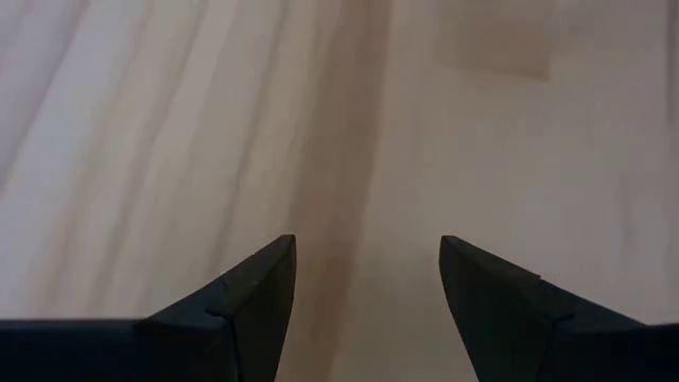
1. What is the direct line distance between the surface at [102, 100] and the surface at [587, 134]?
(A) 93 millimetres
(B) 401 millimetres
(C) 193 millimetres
(C)
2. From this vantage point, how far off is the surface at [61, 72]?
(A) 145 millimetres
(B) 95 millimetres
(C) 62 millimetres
(A)
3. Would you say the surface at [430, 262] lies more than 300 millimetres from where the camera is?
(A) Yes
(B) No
(B)
